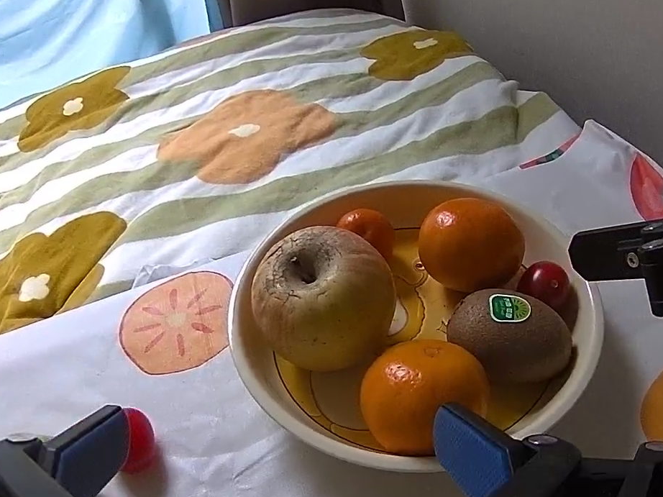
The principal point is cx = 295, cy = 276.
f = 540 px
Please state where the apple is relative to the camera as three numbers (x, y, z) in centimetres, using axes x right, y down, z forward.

(1.9, 0.3, 24.8)

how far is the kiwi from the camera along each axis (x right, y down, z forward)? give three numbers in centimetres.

(10.9, 2.2, 24.0)

